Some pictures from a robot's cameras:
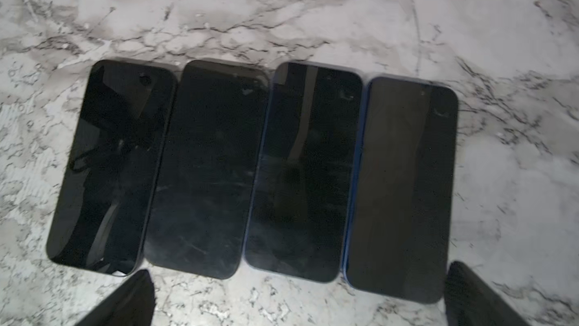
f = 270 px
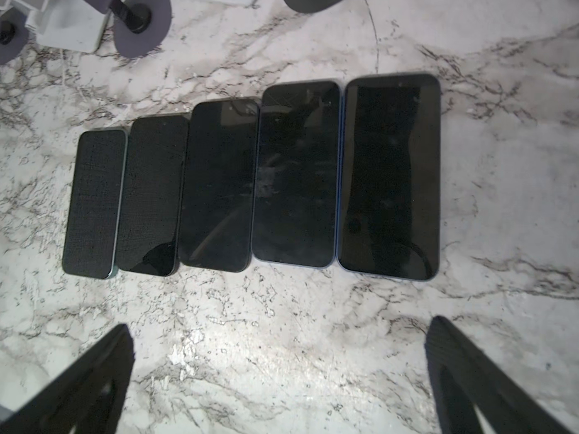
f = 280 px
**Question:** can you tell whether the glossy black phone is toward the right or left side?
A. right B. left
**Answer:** A

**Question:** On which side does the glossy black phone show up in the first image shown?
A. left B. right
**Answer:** A

